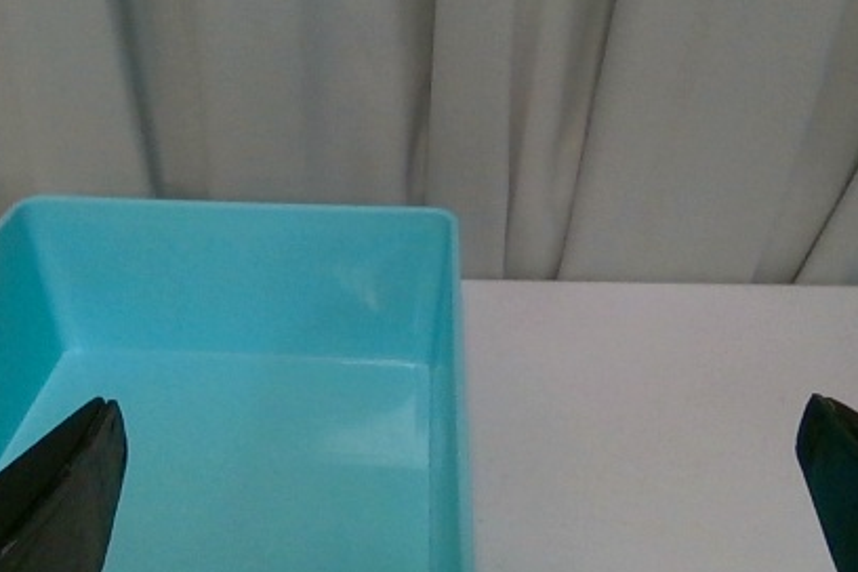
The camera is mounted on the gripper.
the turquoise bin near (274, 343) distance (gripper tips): 39.4 cm
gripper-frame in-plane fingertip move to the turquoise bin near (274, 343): left 6.6 cm and down 23.2 cm
